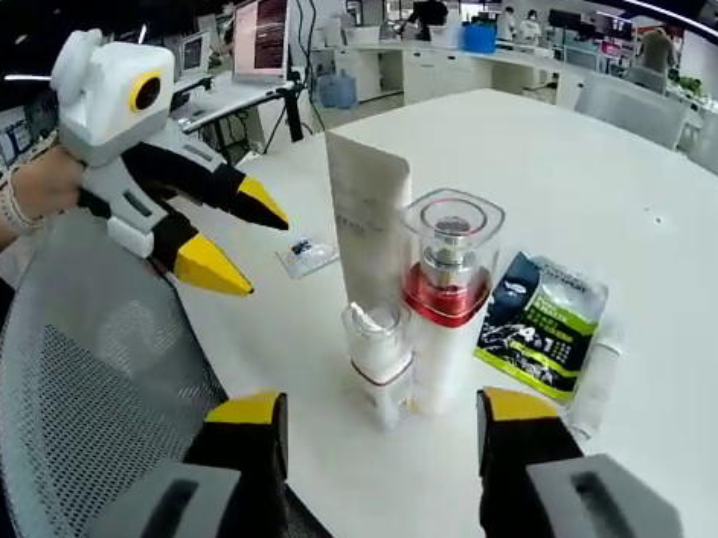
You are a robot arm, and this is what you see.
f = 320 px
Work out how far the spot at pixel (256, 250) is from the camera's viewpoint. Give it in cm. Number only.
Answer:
39.7
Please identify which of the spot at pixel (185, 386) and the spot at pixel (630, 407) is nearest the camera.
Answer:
spot at pixel (630, 407)
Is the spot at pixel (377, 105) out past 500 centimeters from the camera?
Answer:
No.
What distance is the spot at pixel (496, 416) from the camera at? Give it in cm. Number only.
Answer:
8.3
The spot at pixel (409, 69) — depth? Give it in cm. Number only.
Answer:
267.1
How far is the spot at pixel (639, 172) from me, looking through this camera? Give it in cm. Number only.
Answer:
47.0
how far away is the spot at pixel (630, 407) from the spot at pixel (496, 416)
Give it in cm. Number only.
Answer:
22.6
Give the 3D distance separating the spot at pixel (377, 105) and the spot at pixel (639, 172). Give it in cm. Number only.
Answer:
337.8
